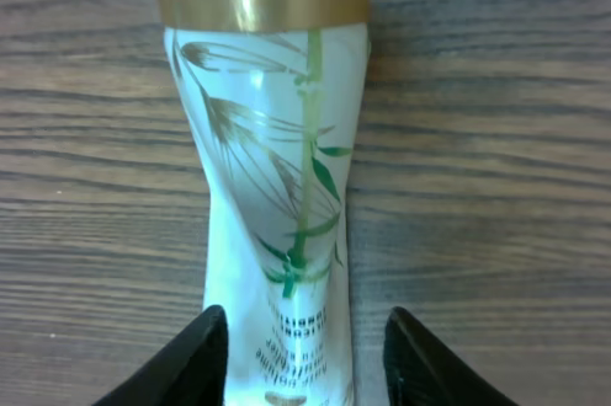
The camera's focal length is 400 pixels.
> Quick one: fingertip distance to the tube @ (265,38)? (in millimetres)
approximately 65 mm
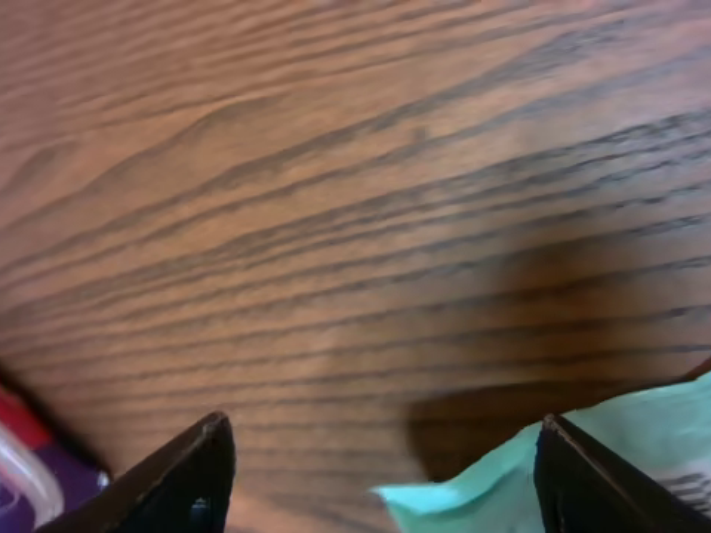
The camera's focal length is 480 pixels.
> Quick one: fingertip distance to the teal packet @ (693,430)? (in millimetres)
approximately 70 mm
